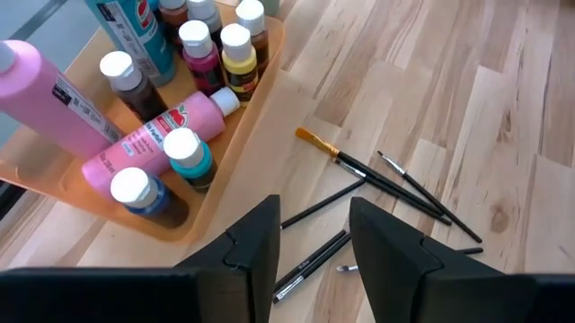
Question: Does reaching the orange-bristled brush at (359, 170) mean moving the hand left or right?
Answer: Right!

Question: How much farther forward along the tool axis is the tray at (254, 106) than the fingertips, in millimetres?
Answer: 210 millimetres or so.

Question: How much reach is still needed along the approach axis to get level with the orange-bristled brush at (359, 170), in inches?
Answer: 8 inches in the pointing direction.

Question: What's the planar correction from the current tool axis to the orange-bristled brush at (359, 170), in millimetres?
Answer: Go 67 millimetres right and 62 millimetres down.

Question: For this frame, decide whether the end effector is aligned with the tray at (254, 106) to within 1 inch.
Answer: Nope.

